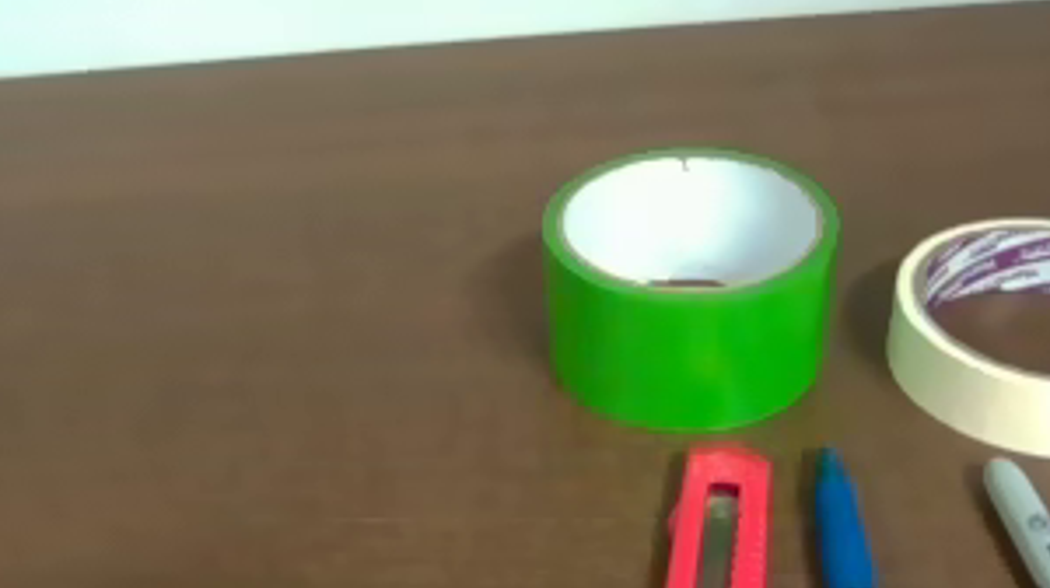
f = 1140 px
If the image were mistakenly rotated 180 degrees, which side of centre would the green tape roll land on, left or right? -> left
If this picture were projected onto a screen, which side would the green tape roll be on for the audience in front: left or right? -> right
